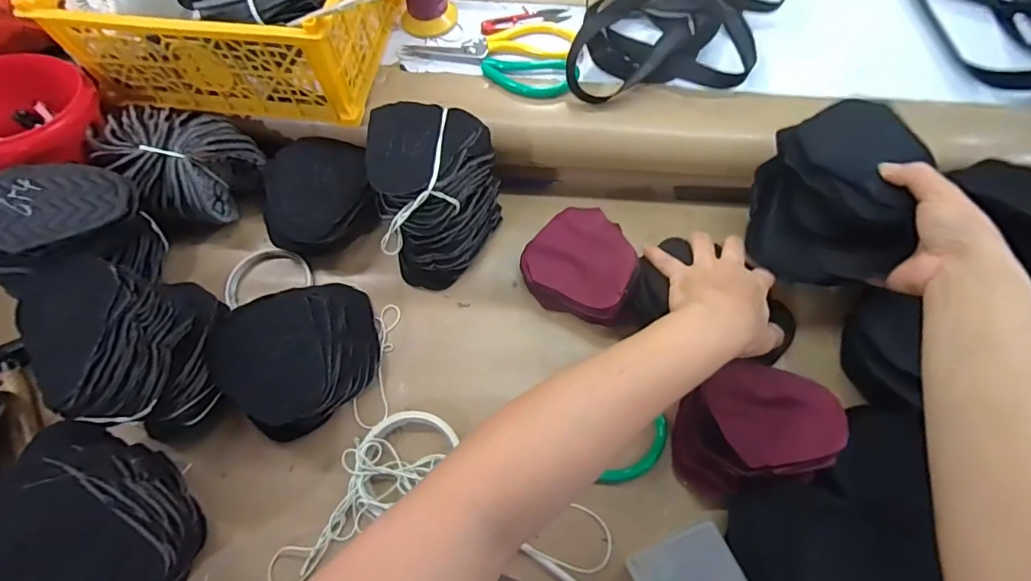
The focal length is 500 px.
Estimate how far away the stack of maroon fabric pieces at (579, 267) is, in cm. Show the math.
Edge pixels: (591, 208), (591, 323)
Real span ≈ 11.2 cm
Span in pixels = 323 − 208 = 115 px
Distance = focal length × real span / span in pixels = 500 × 11.2 / 115 = 48.7 cm
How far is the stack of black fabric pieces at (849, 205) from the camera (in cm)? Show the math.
Edge pixels: (760, 166), (932, 166)
Real span ≈ 14.8 cm
Span in pixels = 932 − 760 = 172 px
Distance = focal length × real span / span in pixels = 500 × 14.8 / 172 = 43.0 cm
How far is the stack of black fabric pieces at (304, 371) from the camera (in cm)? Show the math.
Edge pixels: (206, 357), (379, 357)
Real span ≈ 15.6 cm
Span in pixels = 379 − 206 = 173 px
Distance = focal length × real span / span in pixels = 500 × 15.6 / 173 = 45.1 cm
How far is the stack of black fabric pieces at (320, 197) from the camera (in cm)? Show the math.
Edge pixels: (318, 136), (318, 255)
Real span ≈ 12.1 cm
Span in pixels = 255 − 136 = 119 px
Distance = focal length × real span / span in pixels = 500 × 12.1 / 119 = 50.8 cm
